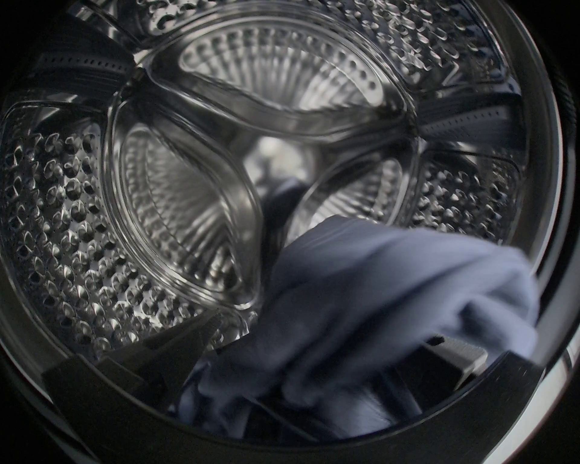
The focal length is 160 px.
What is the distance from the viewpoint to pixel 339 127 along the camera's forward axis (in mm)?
171

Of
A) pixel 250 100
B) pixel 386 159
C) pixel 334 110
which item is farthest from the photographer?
pixel 386 159

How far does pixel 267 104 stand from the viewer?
0.14m

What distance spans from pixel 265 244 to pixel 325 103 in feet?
0.67

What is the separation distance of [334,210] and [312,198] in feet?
0.15

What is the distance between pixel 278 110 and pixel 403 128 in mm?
198

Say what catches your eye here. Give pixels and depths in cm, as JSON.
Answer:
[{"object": "drum", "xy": [180, 200], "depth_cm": 17.9}]

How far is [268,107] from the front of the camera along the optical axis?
0.472 ft

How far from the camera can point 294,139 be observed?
0.548ft

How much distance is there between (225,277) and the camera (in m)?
0.24

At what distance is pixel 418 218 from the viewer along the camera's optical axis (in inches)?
8.64

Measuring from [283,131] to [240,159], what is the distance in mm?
61

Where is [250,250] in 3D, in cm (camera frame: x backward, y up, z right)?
(-21.8, -2.7, -5.6)

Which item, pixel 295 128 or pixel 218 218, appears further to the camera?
pixel 218 218

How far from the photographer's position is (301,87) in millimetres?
150

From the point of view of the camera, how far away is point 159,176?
0.521ft

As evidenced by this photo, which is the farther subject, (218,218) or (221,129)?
(218,218)

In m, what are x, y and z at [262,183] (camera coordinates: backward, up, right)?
(-0.188, 0.059, -0.034)
